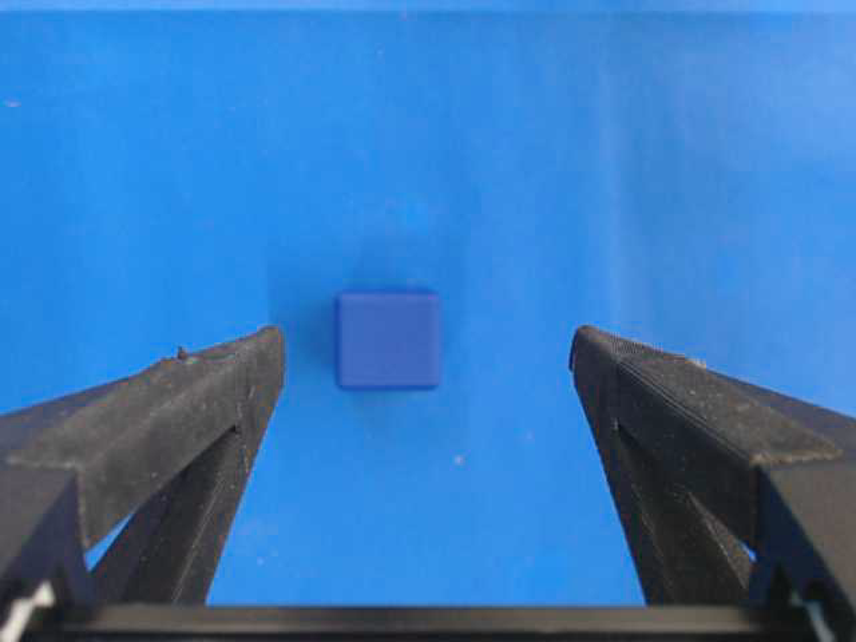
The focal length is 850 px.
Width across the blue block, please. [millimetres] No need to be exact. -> 38 millimeters
